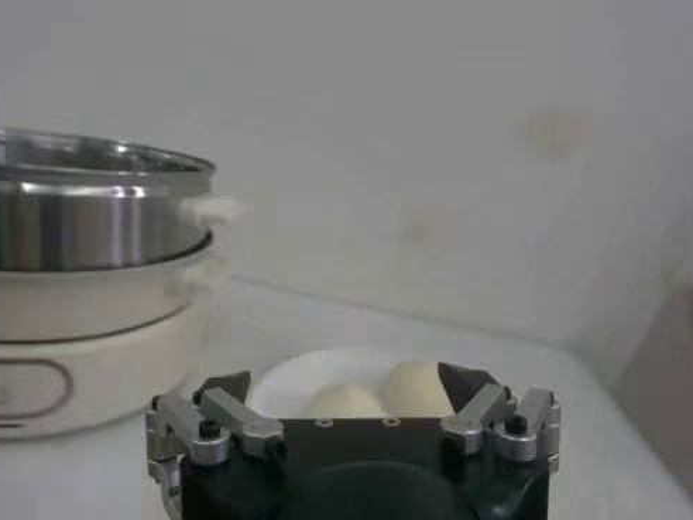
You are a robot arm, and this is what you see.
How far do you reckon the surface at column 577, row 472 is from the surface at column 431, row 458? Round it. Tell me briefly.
Straight line: 0.40 m.

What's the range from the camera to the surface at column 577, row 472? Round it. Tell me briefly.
I'd estimate 0.46 m.

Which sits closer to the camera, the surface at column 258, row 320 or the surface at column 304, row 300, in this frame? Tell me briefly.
The surface at column 258, row 320 is closest.

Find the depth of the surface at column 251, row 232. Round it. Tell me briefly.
About 0.75 m.

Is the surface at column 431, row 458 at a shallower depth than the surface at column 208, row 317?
Yes.

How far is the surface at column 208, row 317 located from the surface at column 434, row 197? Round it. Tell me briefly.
Close to 0.37 m.

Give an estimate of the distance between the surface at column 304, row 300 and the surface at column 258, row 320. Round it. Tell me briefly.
Somewhere around 0.12 m.

